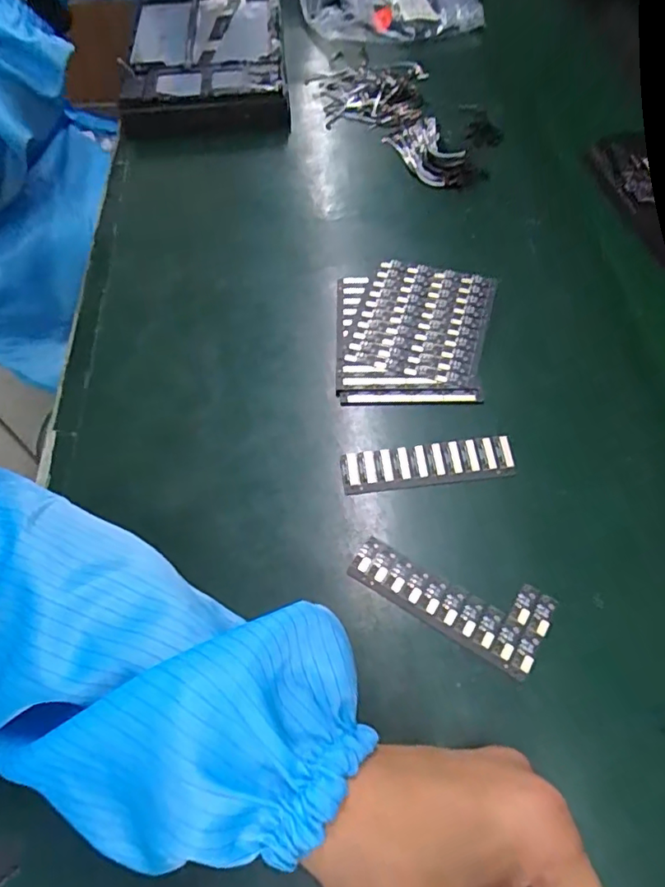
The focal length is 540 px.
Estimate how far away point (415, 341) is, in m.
0.365
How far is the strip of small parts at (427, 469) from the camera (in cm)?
31.7
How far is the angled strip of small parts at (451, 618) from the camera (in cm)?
28.0
